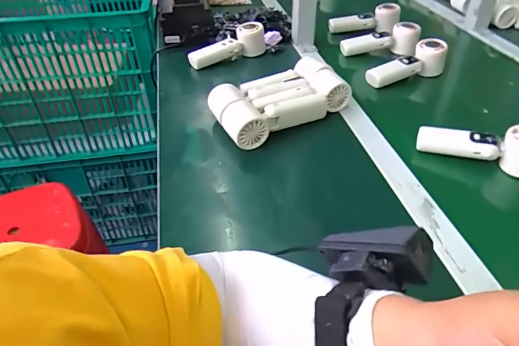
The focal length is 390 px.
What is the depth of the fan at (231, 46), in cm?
82.6
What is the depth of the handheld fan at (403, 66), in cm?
75.3
